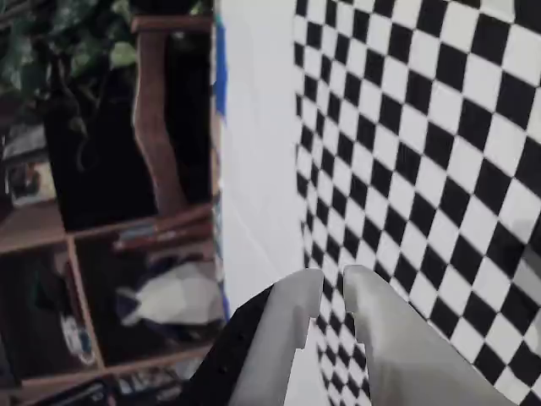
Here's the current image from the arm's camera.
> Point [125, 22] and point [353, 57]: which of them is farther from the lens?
Point [125, 22].
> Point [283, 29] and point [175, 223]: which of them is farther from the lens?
Point [175, 223].
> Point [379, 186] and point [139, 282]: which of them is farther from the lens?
Point [139, 282].
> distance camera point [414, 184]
24.0cm.
